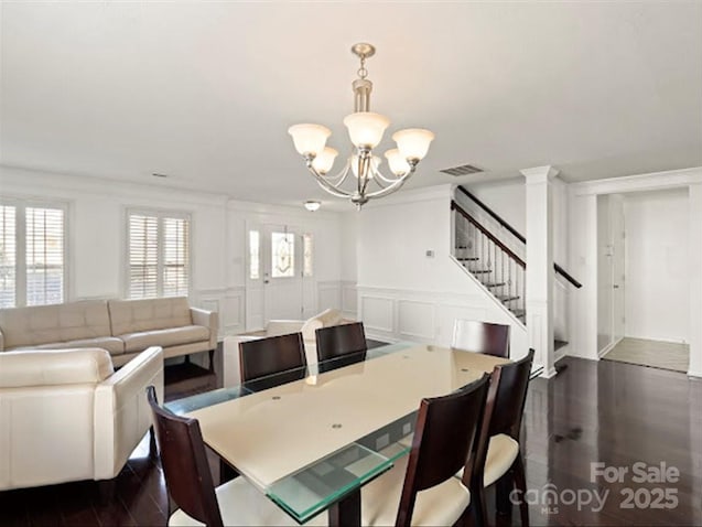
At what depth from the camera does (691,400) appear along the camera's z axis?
3.77 meters

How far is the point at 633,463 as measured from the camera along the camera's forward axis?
8.54 ft

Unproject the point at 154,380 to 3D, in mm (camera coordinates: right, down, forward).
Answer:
(-1461, 874, 2860)

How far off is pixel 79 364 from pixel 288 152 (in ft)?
8.41

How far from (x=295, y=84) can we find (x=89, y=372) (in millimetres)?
2079

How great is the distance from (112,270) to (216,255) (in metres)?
1.55

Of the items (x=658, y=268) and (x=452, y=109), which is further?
(x=658, y=268)

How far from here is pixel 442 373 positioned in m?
2.33

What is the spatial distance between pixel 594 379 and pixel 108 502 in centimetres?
476

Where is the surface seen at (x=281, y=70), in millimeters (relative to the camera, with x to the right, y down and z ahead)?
(-395, -1103, 2186)

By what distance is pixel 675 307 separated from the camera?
20.3 feet

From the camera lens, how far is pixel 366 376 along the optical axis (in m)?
2.27

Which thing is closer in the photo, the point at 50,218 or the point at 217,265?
the point at 50,218

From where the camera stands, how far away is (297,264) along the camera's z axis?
7.93 meters

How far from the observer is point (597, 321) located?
5.33 meters

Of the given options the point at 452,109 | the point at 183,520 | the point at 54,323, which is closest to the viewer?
the point at 183,520

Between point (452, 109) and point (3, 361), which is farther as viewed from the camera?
point (452, 109)

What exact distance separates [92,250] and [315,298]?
165 inches

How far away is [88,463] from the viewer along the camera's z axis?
7.15 ft

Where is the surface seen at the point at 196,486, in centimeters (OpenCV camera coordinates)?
(-46, 67, 116)

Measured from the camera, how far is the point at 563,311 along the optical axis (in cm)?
555

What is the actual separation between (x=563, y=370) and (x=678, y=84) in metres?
3.49

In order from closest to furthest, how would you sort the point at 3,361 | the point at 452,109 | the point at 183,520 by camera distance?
the point at 183,520 < the point at 3,361 < the point at 452,109
